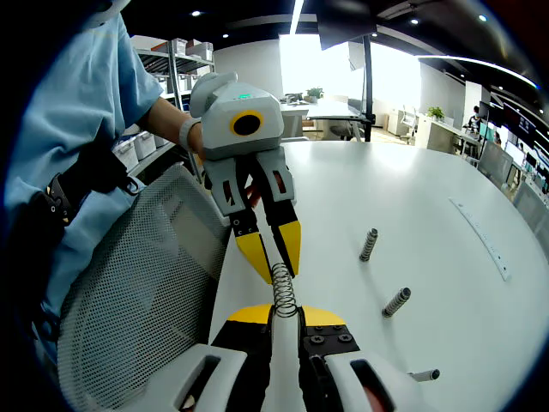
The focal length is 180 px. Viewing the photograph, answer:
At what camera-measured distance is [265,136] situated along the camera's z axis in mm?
151

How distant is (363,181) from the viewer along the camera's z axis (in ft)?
1.430

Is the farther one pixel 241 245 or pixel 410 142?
pixel 410 142

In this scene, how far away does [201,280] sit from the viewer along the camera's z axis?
26.7cm

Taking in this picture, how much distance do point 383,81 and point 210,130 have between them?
4780 mm

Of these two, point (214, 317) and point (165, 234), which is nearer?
point (214, 317)

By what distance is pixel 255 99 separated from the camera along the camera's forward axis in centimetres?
11.7

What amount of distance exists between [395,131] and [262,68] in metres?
3.327

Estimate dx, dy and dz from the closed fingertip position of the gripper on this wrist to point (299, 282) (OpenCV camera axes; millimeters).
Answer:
(21, 27, 117)

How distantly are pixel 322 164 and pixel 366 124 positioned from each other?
0.516 meters

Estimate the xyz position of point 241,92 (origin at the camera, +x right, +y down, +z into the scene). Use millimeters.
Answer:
(-32, -101, 118)

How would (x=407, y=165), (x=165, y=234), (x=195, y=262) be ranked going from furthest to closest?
(x=407, y=165), (x=195, y=262), (x=165, y=234)

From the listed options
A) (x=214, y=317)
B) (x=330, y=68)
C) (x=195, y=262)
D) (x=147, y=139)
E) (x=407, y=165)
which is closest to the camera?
(x=214, y=317)

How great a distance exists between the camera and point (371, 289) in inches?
8.61

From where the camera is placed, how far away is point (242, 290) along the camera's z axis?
23.8cm

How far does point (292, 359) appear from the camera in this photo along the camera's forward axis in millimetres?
162

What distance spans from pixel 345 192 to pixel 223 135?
1.085ft

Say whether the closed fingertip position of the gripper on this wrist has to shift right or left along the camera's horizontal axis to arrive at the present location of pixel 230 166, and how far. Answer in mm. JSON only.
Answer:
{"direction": "left", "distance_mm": 54}

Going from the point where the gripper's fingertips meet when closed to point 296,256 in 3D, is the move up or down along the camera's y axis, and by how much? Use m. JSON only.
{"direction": "up", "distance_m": 0.029}

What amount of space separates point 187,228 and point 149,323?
17.2 centimetres

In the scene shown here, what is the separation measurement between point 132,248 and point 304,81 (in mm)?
4341

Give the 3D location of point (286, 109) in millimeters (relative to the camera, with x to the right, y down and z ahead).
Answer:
(64, -1437, 2081)

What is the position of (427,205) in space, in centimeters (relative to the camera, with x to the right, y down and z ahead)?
(35.6, -3.3, 34.2)

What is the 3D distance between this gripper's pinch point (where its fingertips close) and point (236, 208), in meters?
0.089

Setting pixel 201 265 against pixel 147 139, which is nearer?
pixel 201 265

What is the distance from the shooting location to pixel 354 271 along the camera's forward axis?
246mm

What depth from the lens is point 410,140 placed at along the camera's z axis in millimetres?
3039
